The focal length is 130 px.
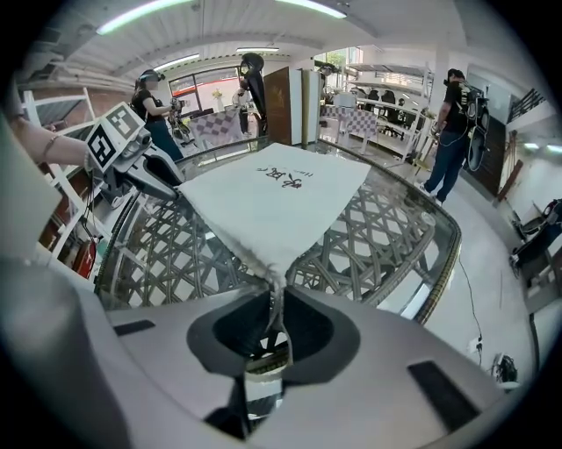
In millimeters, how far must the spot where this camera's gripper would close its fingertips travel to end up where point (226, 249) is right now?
81

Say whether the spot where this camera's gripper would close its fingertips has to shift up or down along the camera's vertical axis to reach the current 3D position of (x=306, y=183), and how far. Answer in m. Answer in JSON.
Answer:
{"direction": "up", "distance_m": 0.115}

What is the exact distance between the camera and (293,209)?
0.580ft

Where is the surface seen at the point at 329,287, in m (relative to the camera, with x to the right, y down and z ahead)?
(0.052, 0.067, 0.121)

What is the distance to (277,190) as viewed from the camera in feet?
0.681

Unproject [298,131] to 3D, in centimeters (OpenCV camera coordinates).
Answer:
(5.8, -26.6, 34.9)

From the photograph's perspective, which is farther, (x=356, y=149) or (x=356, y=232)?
(x=356, y=149)

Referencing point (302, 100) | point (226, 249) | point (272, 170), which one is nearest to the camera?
point (226, 249)

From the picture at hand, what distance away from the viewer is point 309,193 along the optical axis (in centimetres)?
19.5

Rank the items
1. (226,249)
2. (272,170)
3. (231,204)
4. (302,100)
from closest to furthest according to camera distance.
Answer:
(226,249)
(231,204)
(272,170)
(302,100)

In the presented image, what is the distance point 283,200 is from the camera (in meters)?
0.191

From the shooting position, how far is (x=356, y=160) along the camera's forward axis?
30.1 cm

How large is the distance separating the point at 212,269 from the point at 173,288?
58 millimetres

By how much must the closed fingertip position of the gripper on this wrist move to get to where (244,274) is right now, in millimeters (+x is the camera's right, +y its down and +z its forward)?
(-30, 5, 30)

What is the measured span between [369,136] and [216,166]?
2.603m

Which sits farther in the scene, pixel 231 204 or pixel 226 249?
pixel 231 204

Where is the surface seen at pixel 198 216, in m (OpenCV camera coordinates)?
(-0.132, -0.008, 0.201)

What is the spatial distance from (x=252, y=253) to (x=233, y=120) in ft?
5.606

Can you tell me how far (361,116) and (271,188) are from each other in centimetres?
235.1

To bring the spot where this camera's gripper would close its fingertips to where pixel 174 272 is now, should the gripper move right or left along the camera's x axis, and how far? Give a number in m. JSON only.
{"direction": "left", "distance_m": 0.127}

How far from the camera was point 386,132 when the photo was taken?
8.561ft

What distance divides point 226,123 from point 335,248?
5.696 feet

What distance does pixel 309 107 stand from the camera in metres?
0.304

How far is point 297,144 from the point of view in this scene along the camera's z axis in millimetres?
380

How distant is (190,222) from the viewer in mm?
193

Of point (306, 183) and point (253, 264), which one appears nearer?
point (253, 264)

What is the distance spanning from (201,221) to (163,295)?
118 millimetres
